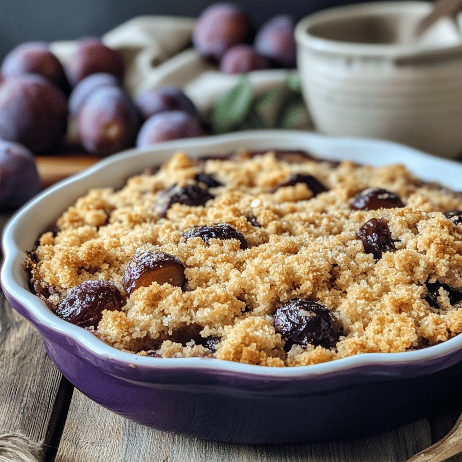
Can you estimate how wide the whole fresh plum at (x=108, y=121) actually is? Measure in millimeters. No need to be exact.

Approx. 46 mm

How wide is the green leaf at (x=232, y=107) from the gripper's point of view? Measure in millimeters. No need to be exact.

Approx. 26 mm

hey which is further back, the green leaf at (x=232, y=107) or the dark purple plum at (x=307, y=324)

The green leaf

